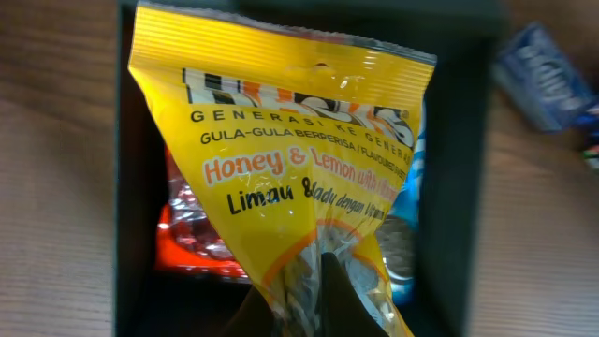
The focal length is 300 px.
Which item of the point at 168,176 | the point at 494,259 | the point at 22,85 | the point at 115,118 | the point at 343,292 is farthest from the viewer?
the point at 494,259

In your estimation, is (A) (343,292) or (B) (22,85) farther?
(B) (22,85)

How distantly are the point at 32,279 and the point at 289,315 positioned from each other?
0.254 metres

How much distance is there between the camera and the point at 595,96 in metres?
0.245

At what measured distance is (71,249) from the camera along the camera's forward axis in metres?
0.226

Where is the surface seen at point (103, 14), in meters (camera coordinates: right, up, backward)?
(-0.140, 0.111, -0.218)

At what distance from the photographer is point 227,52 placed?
0.114m

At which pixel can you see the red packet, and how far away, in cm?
(187,233), 19.3 cm

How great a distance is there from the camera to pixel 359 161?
0.110 metres

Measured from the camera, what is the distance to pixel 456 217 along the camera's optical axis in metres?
0.179

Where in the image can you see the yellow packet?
(291, 160)

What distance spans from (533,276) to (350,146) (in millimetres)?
255

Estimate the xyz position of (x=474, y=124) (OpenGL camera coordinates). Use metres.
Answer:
(0.100, 0.024, -0.169)

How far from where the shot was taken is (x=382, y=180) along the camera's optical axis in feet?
0.373

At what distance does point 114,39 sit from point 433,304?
291 millimetres

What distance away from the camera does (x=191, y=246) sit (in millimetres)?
194

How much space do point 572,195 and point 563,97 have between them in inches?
3.38

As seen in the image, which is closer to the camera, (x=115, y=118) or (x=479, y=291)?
(x=115, y=118)

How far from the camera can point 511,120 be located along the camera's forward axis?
24.7 centimetres
